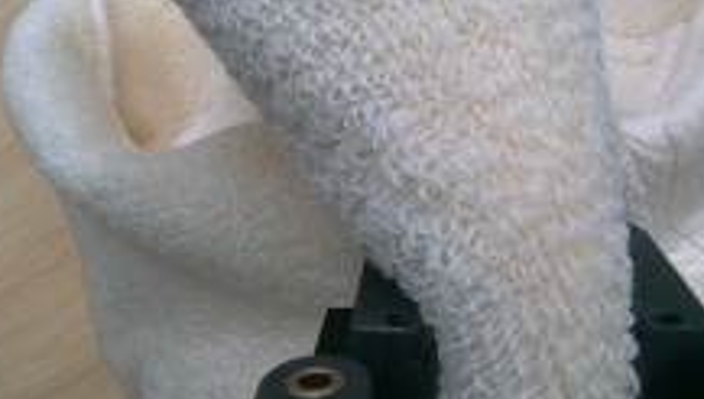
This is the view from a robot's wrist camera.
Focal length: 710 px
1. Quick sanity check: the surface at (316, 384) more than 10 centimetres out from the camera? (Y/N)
N
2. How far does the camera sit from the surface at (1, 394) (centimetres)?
~30.1 centimetres
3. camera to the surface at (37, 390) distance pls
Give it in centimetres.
~30.1 centimetres
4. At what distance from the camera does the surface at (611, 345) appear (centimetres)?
~7.4 centimetres
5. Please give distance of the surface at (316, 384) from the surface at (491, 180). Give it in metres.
~0.029 metres
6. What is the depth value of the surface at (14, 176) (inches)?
~14.5 inches
